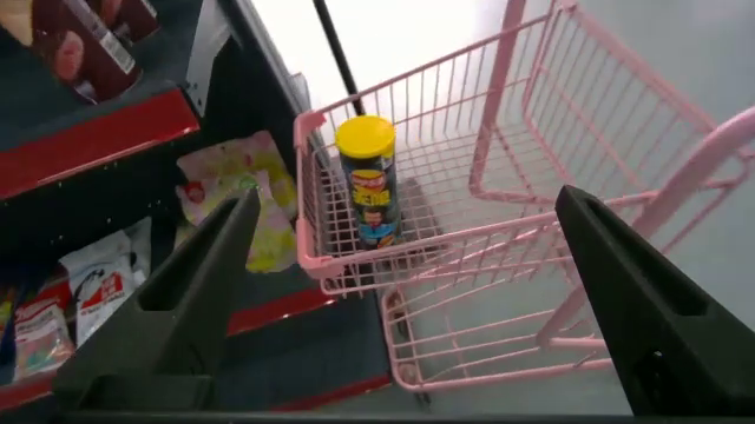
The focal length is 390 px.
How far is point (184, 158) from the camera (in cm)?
67.0
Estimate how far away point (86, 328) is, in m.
0.738
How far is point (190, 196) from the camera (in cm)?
64.4
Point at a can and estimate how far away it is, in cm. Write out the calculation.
Pixel: (366, 134)
Opposite edges: (349, 187), (396, 175)
Apparent size = sqrt((396 - 349)^2 + (187 - 175)^2) = 49 px
True size ≈ 5.8 cm
Distance from the camera = focal length * true size / apparent size = 390 * 5.8 / 49 = 46.2 cm
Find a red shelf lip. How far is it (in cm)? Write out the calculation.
Pixel: (150, 123)
Opposite edges: (85, 122), (101, 164)
Apparent size = sqrt((101 - 85)^2 + (164 - 122)^2) = 45 px
True size ≈ 4.2 cm
Distance from the camera = focal length * true size / apparent size = 390 * 4.2 / 45 = 36.4 cm
